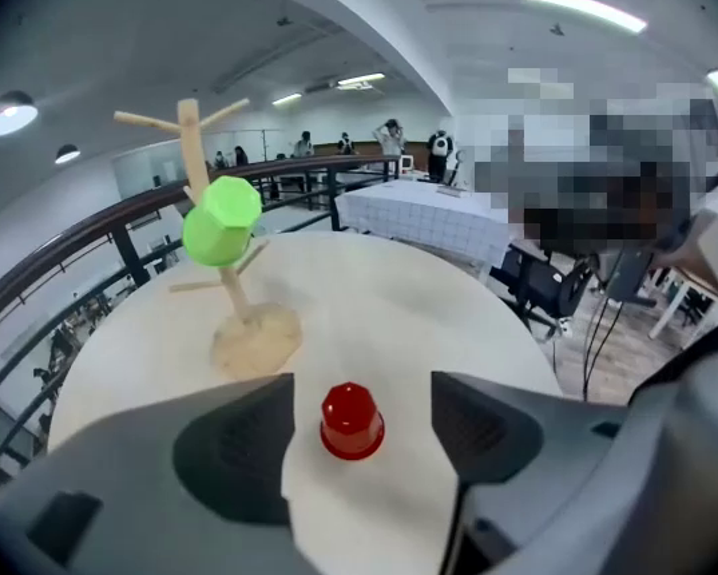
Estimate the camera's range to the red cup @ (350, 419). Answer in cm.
Around 15.7 cm.

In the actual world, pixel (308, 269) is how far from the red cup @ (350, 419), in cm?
Around 38.6 cm.

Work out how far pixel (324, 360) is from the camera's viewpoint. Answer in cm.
Around 28.9 cm.

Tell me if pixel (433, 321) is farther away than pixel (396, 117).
No.

